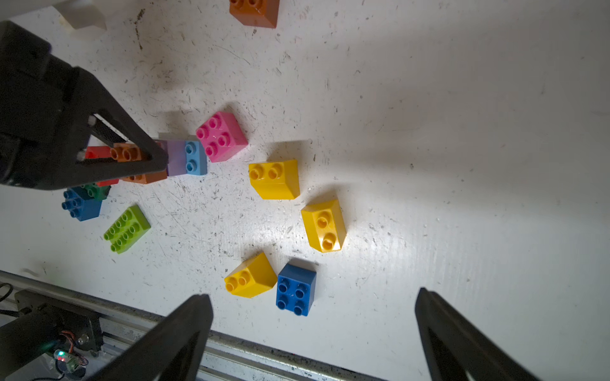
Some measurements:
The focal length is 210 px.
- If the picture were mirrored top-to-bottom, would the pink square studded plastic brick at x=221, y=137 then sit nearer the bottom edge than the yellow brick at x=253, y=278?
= yes
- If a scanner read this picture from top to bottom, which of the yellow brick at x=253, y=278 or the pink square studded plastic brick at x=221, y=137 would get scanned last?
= the yellow brick
